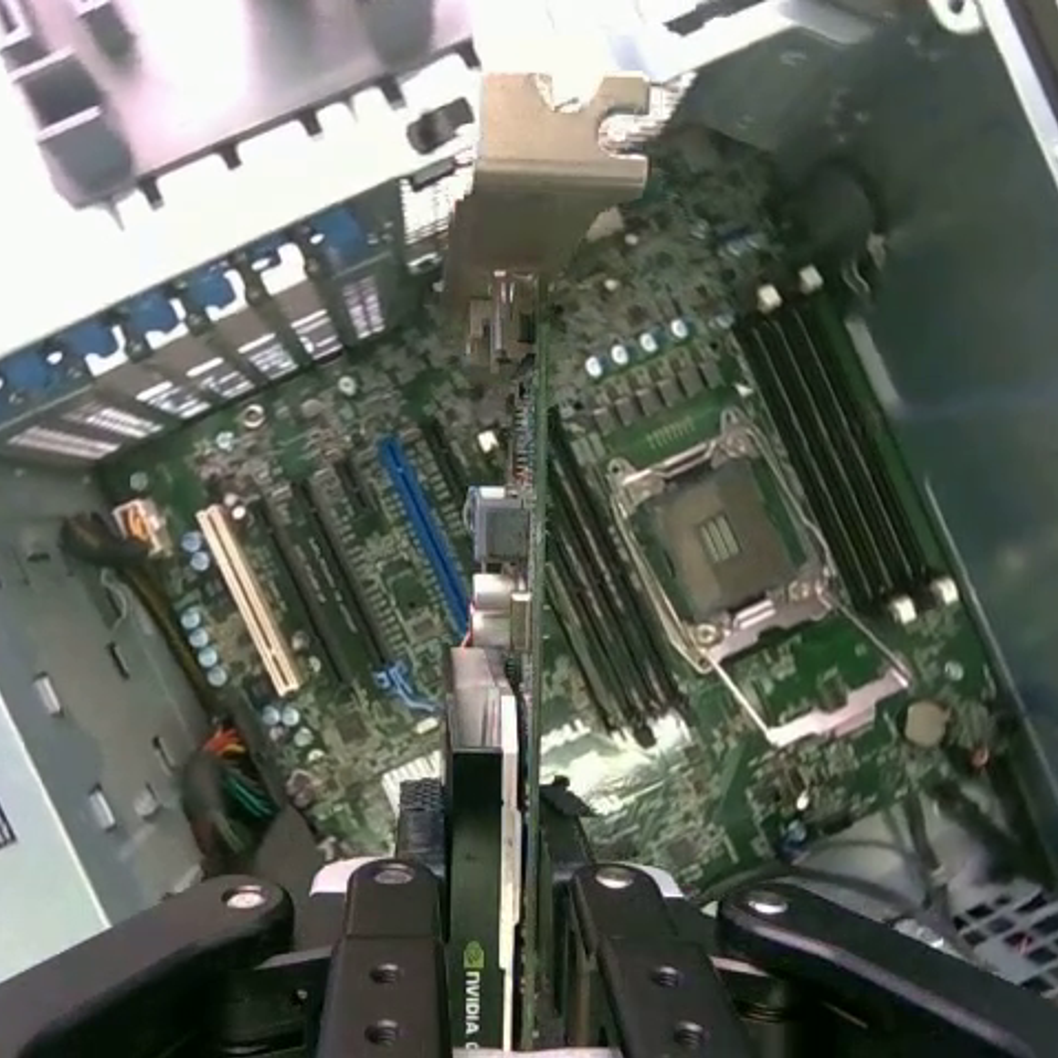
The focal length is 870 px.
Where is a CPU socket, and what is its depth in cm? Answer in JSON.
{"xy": [710, 520], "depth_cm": 38.4}
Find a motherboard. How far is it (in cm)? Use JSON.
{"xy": [769, 668], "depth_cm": 38.7}
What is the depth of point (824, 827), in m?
0.389
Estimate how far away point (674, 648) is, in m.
0.386
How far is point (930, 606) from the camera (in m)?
0.373
